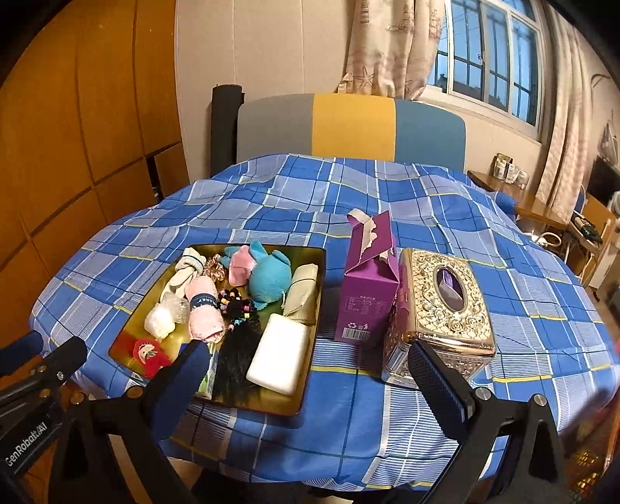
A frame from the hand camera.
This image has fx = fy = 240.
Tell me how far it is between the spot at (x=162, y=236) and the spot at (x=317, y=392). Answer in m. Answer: 0.551 metres
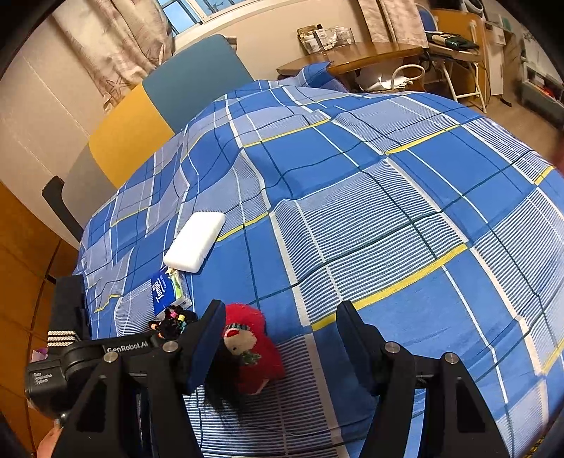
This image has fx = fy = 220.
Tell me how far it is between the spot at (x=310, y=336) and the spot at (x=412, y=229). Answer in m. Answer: 0.136 metres
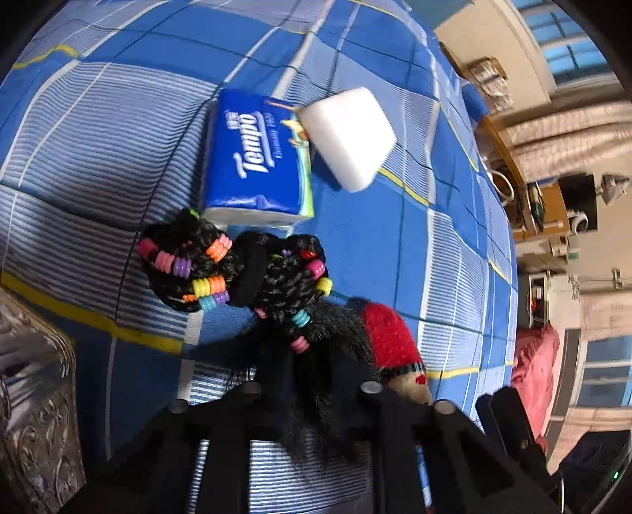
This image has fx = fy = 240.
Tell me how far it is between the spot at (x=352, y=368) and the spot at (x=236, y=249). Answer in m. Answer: 0.065 metres
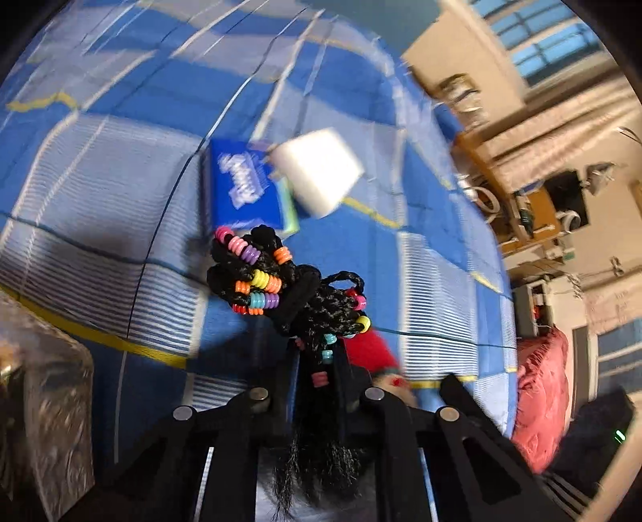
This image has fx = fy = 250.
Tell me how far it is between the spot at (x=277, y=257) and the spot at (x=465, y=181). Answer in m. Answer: 0.967 metres
